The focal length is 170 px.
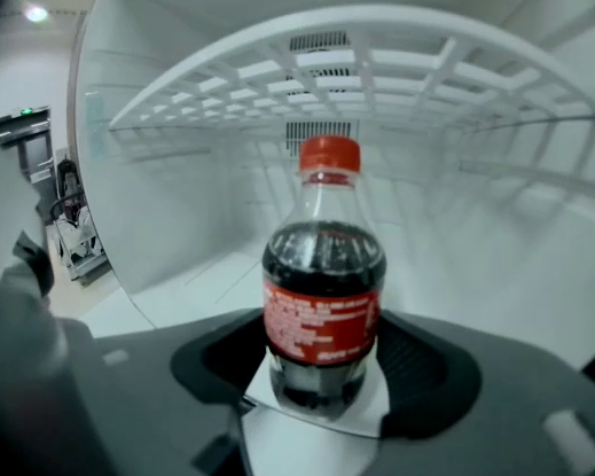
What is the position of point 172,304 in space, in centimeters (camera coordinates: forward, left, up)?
(19.7, 16.2, -8.6)

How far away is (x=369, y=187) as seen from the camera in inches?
7.80

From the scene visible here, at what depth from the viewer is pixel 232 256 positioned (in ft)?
0.935

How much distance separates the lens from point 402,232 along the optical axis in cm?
20.0

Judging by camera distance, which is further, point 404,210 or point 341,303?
point 404,210

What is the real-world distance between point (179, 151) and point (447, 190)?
13.70 inches

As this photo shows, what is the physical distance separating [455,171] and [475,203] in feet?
0.193

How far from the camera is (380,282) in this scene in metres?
0.067

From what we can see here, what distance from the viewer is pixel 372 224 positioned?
21.6cm

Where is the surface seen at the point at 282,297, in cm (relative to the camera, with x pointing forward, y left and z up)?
(6.8, 0.6, -2.4)

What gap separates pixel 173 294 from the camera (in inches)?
8.31

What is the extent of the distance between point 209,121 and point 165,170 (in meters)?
0.088

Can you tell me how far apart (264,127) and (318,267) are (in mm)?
238

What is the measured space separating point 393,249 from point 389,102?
18.1cm

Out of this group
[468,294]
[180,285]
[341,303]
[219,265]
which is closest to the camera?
[341,303]

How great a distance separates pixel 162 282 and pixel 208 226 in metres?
0.113

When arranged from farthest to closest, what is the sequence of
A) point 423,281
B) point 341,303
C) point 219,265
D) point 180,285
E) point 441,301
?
1. point 219,265
2. point 180,285
3. point 423,281
4. point 441,301
5. point 341,303

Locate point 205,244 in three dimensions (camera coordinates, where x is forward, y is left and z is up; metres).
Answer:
(0.281, 0.155, -0.012)

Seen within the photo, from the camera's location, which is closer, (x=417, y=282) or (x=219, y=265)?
(x=417, y=282)

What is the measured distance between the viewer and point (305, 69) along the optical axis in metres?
0.058

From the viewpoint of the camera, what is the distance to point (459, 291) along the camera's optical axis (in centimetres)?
10.9

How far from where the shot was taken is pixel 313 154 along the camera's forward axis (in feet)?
0.229
